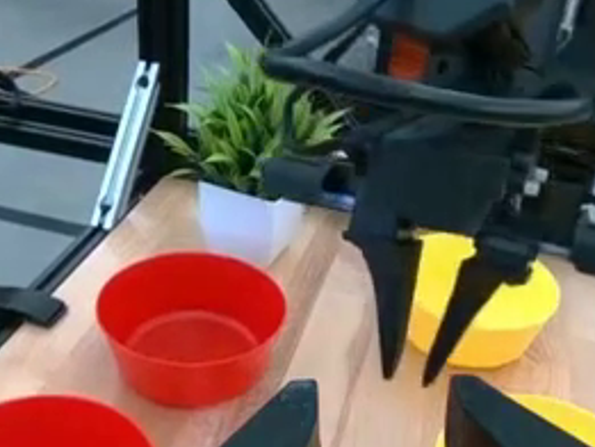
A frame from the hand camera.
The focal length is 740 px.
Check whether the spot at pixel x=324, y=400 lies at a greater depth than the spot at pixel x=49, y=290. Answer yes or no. No.
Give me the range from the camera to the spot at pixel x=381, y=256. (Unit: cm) 35.2 centimetres.
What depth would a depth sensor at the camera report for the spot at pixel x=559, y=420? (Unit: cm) 39.9 centimetres.
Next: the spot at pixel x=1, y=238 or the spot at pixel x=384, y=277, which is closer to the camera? The spot at pixel x=384, y=277.
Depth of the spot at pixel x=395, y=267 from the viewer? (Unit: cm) 35.3 centimetres.
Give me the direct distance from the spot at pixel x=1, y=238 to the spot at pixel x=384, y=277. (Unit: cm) 182.5 centimetres.
